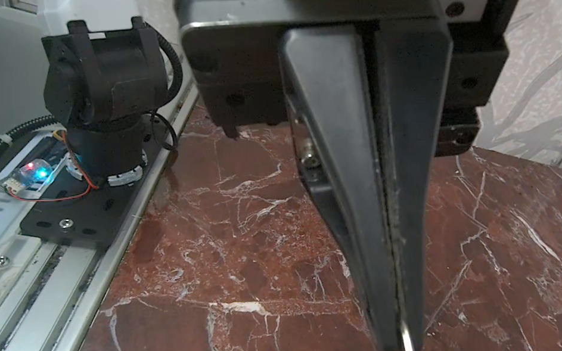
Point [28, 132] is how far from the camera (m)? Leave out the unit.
0.499
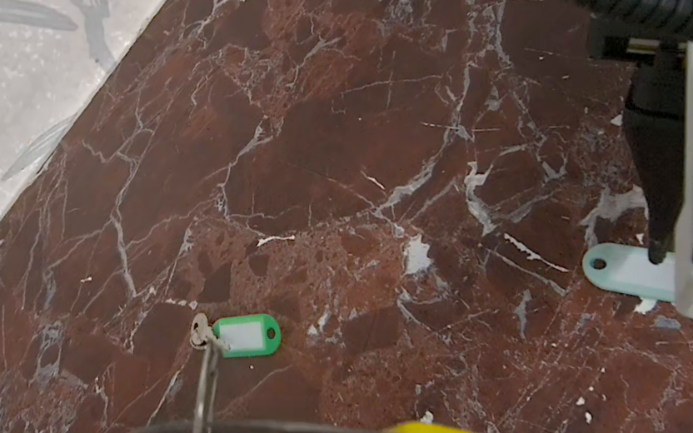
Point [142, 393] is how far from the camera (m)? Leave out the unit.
0.363
